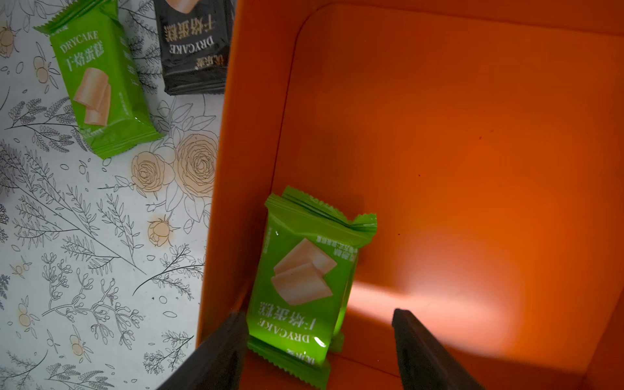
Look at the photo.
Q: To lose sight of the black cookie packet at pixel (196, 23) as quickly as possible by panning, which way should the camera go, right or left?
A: Right
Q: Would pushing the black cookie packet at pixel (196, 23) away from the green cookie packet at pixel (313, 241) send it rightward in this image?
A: No
